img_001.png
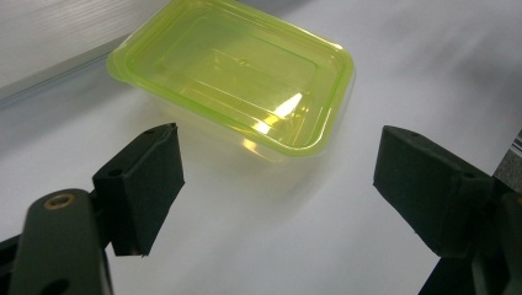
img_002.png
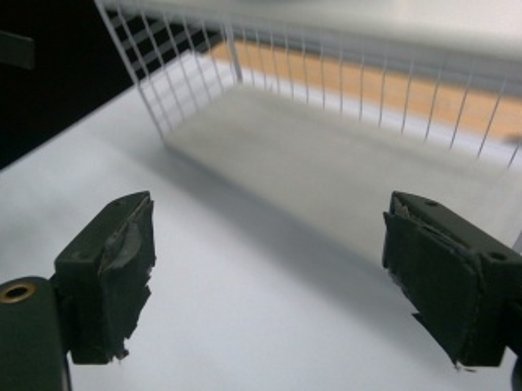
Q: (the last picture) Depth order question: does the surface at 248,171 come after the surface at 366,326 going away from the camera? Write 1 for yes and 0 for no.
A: 1
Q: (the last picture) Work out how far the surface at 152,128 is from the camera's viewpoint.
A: 51.8 cm.
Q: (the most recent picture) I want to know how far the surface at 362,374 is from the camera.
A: 25.5 cm.
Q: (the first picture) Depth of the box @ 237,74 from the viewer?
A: 18.9 cm.
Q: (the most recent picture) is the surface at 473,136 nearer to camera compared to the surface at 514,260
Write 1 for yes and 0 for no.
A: 0
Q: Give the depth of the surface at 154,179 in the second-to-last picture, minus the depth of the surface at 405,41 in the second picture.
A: -7.4 cm.
